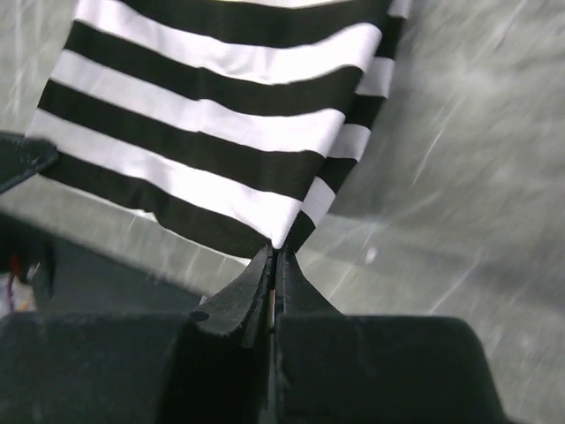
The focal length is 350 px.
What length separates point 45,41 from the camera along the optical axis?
299 mm

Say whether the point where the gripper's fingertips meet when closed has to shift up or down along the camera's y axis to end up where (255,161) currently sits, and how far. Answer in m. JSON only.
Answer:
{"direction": "up", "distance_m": 0.044}

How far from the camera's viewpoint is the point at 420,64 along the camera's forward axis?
16.8 centimetres

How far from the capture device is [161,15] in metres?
0.210

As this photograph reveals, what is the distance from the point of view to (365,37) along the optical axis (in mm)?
154

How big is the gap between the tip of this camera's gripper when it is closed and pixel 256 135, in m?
0.070

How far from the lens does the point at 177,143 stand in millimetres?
209

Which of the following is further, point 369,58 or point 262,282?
point 369,58

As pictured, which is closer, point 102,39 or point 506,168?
point 506,168

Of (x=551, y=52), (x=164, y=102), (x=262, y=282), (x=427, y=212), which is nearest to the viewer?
(x=262, y=282)

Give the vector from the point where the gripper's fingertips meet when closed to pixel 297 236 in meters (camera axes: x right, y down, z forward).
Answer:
(0.009, -0.007, 0.002)

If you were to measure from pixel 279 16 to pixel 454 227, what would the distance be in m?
0.144

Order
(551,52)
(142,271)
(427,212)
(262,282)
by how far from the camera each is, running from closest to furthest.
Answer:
1. (262,282)
2. (551,52)
3. (427,212)
4. (142,271)

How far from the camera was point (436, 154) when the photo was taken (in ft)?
0.574

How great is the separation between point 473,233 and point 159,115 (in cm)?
19.1

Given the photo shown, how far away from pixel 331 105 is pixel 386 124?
0.130ft

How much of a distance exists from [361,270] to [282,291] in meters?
0.127

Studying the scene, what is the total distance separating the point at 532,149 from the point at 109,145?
0.755 feet

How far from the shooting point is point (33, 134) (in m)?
0.213

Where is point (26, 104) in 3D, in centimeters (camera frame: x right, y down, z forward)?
(-25.8, -10.3, 33.6)

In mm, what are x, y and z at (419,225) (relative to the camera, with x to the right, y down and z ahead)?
(71, 8, 187)

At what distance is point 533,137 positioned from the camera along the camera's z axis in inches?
6.07

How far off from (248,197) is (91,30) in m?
0.150

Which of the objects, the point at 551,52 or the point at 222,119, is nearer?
the point at 551,52

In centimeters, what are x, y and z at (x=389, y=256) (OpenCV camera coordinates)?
(5.8, 2.7, 20.0)

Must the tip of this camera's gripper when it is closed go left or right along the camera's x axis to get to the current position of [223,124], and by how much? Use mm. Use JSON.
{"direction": "left", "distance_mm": 32}

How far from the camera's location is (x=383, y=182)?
191mm
